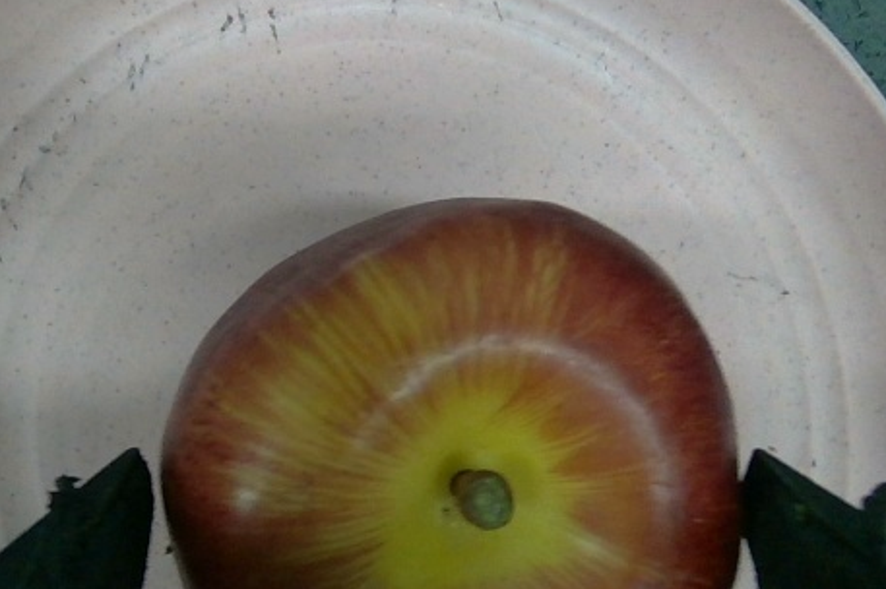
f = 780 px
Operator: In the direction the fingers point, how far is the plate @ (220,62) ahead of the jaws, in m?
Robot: 0.088 m
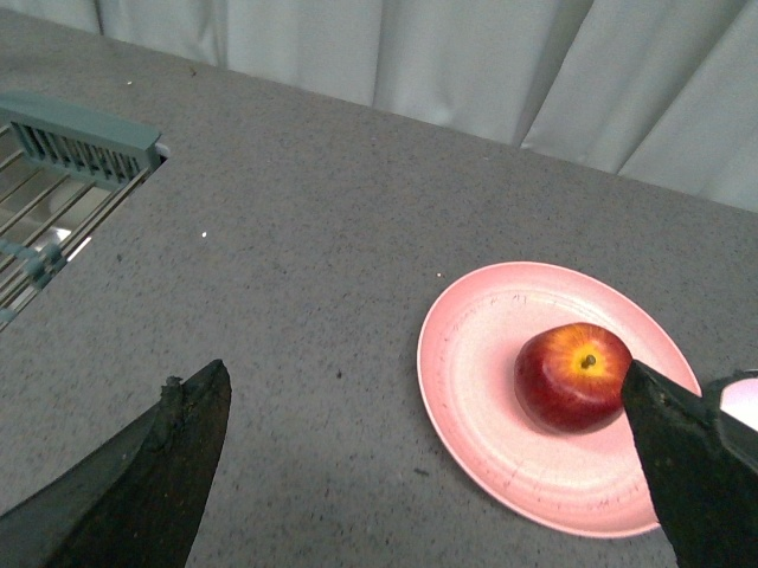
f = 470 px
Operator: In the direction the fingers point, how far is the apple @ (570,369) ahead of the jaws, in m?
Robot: 0.168 m
